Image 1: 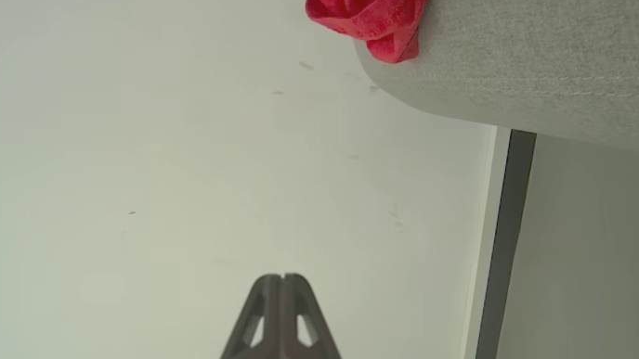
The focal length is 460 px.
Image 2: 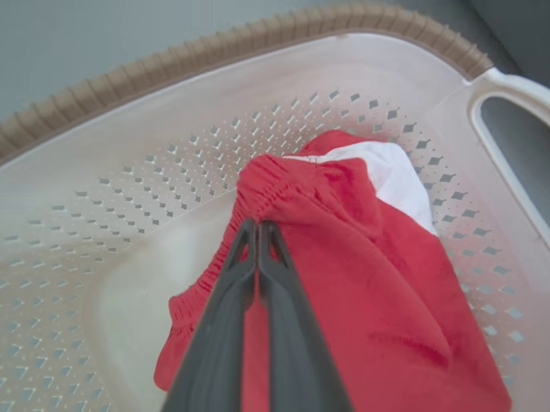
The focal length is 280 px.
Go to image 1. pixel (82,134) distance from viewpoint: 59 cm
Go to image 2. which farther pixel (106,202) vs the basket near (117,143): pixel (106,202)
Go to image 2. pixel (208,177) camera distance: 20 cm
